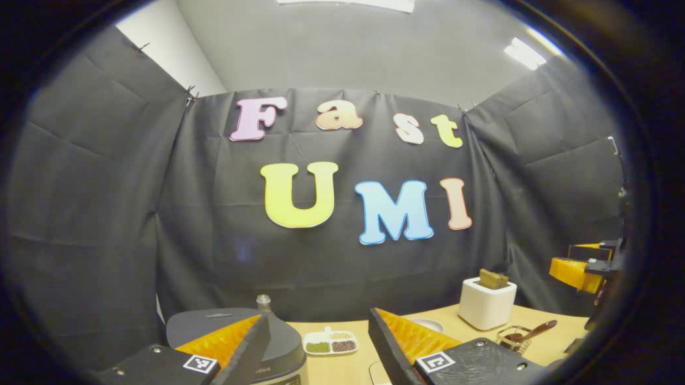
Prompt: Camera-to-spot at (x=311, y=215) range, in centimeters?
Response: 88

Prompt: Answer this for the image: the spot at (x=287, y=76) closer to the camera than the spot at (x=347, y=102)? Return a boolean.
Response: false

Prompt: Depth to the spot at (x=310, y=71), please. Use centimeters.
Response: 231

